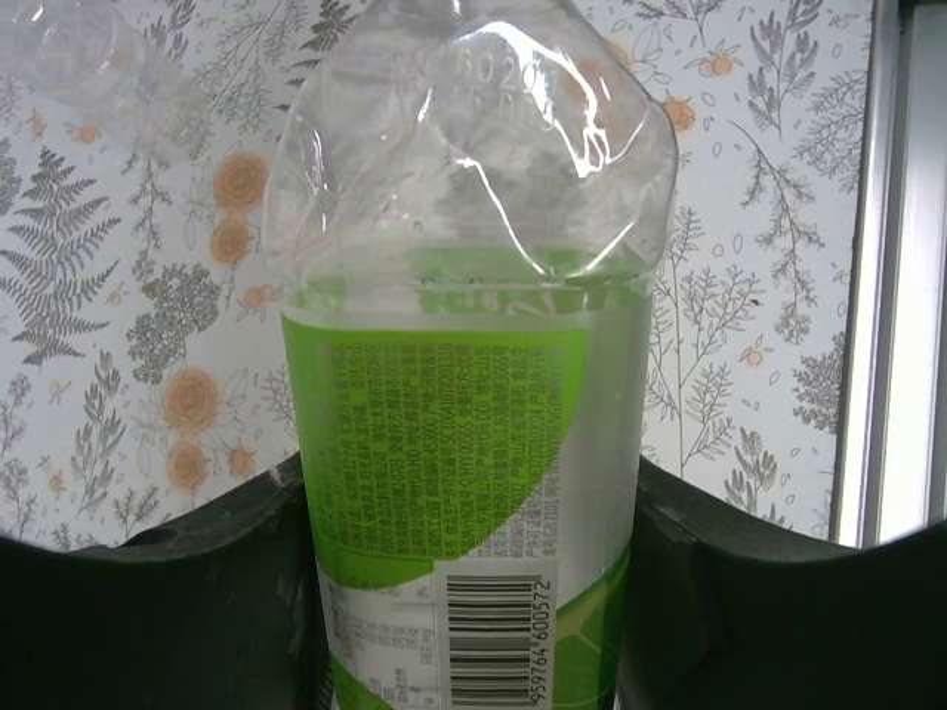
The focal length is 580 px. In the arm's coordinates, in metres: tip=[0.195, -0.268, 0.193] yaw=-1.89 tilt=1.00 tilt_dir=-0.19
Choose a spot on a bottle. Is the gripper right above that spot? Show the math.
Bottle: at (489, 363)
Going straight down, the gripper lands at: (472, 429)
Gap right in the picture ≈ 0.019 m
Gap up in the picture ≈ 0.008 m
Picture right, in the arm's axes = (cos(yaw), sin(yaw)) = (cos(-1.89), sin(-1.89)) = (-0.314, -0.949)
Picture up, in the arm's axes = (-sin(yaw), cos(yaw)) = (0.949, -0.314)
Move = gap right × picture right + gap up × picture up = 0.019 × (-0.314, -0.949) + 0.008 × (0.949, -0.314) = (0.002, -0.021) m
Target = tip + move = (0.195, -0.268) + (0.002, -0.021) = (0.197, -0.289) m
Distance to move = √(0.002² + (-0.021)²) = 0.021 m
Lined up (within 0.02 m)? 0.021 ≥ 0.02, so no
